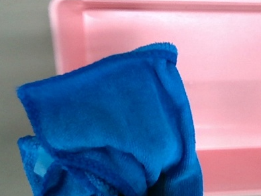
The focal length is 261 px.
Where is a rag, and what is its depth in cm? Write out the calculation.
Location: (113, 131)
Opposite edges: (26, 177), (194, 137)
Size in the image = √((194 − 26)² + (177 − 137)²) = 173 px
Actual size ≈ 9.6 cm
Depth = focal length × actual size ÷ size in the image = 261 × 9.6 ÷ 173 = 14.5 cm
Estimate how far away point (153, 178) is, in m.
0.14
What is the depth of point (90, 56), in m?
0.36
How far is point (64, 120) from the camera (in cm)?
13.1
